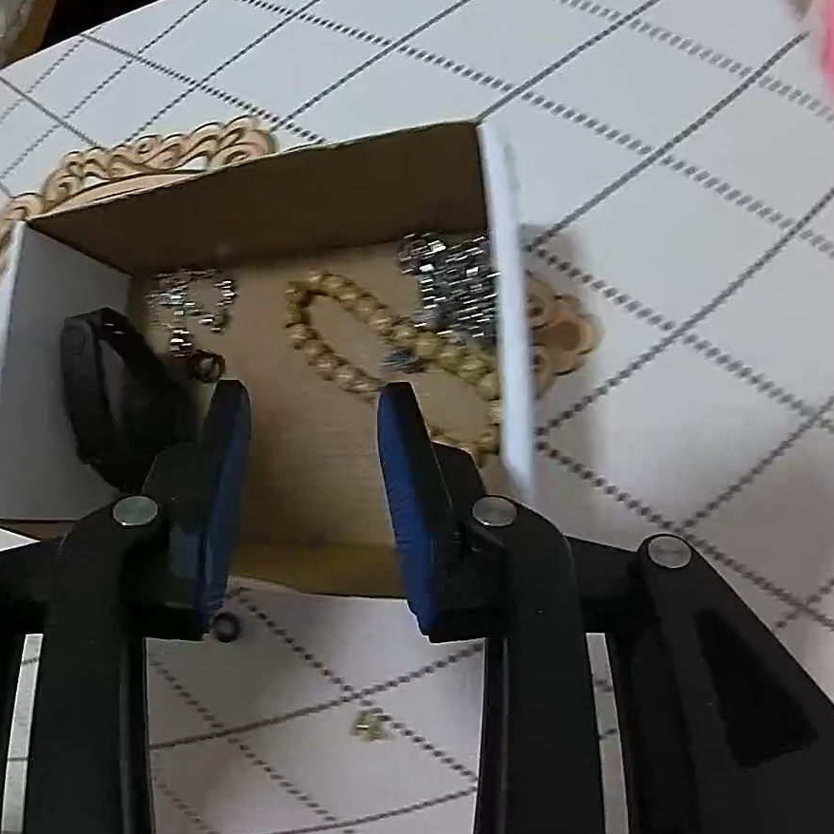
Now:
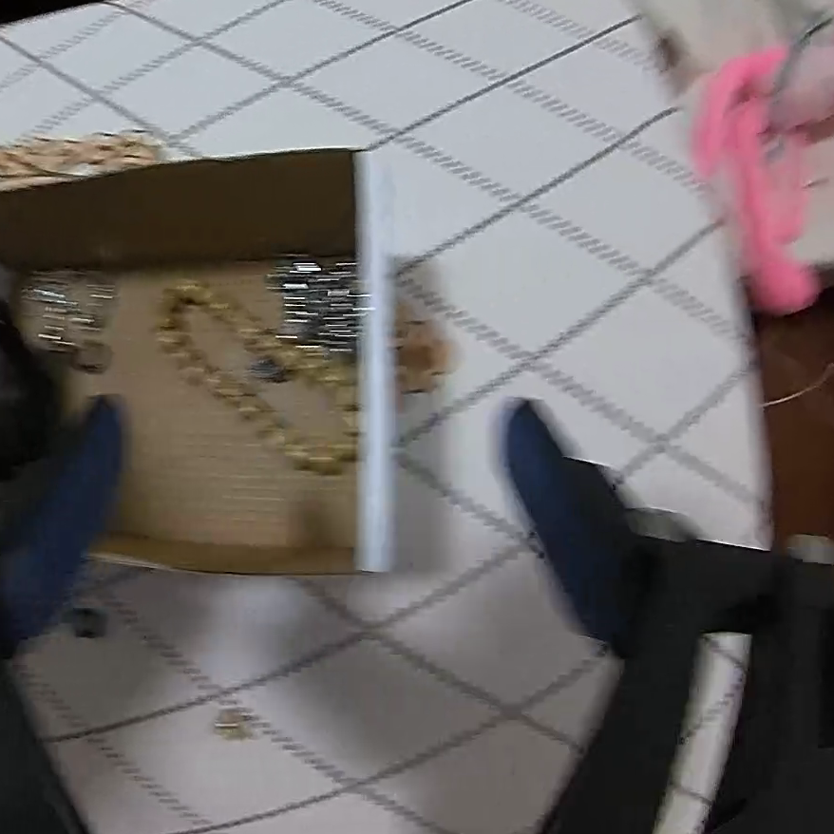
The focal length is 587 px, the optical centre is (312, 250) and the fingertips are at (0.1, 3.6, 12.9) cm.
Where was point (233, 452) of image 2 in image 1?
[371, 449]
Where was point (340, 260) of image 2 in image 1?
[469, 237]
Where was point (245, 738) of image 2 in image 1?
[380, 739]
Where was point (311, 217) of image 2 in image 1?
[435, 195]
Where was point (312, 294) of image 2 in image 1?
[442, 276]
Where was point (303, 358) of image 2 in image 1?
[439, 346]
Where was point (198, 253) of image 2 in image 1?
[320, 241]
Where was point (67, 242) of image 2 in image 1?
[184, 243]
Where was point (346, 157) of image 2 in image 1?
[468, 129]
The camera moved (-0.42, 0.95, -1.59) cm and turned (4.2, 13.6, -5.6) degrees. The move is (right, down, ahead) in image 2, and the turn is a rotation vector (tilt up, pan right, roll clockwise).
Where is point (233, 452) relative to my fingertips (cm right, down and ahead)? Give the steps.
Match in image 1: (371, 449)
Lens distortion: small
Corrected for the turn = (371, 449) rotated by (-4.2, -13.6, 5.6) degrees = (208, 498)
Shift in y = 498 − 452 = 46 px
Pixels from centre = 498 − 250 = 248 px
Depth = (focal length × move down − pixels from centre × move ahead) / shift = (587 × 0.95 − 248 × (-1.59)) / 46 = (557.65 − (-394.32)) / 46 = 951.97 / 46 = 20.7 cm
Right of the camera ≈ -2.9 cm
Down from the camera ≈ 7.5 cm
From the fingertips = (right, down, depth) − fingertips = (-2.9, 7.5, 20.7) − (0.1, 3.6, 12.9) = (-3.0, 3.9, 7.8) cm
Between the fingers? no
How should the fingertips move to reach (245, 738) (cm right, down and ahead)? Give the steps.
Match in image 1: (380, 739)
Lens distortion: too large to triangulate
Depth by eye ≈ 16.3 cm
Right of the camera ≈ -2.5 cm
Down from the camera ≈ 18.4 cm
From the fingertips = (right, down, depth) − fingertips = (-2.5, 18.4, 16.3) − (0.1, 3.6, 12.9) = (-2.6, 14.8, 3.4) cm
Between the fingers? no
